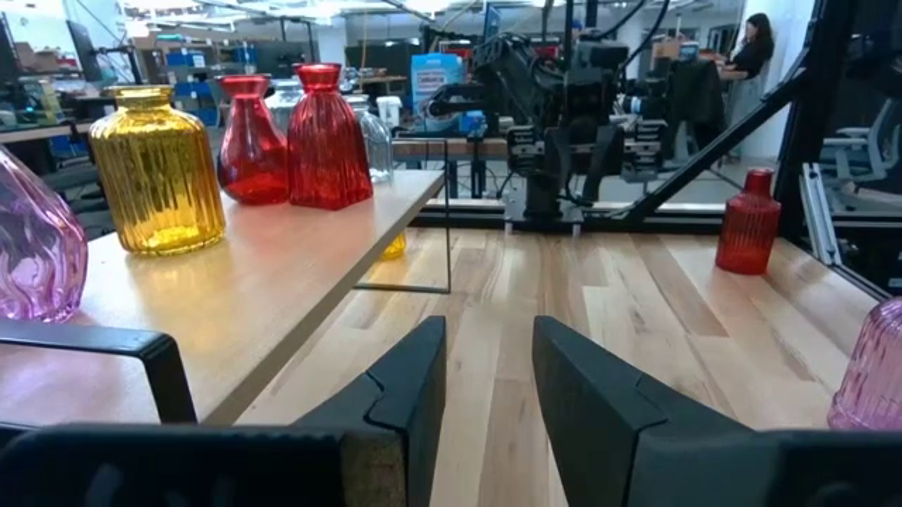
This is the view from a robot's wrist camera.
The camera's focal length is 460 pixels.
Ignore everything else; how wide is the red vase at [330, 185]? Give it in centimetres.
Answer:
Approximately 5.7 centimetres.
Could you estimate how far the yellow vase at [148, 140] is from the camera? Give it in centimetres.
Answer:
Approximately 24.8 centimetres.
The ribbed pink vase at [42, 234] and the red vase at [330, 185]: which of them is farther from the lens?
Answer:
The red vase.
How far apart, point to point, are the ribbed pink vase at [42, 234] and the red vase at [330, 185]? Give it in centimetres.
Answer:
Approximately 19.4 centimetres.
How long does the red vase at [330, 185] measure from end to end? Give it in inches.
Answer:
Approximately 4.4 inches.
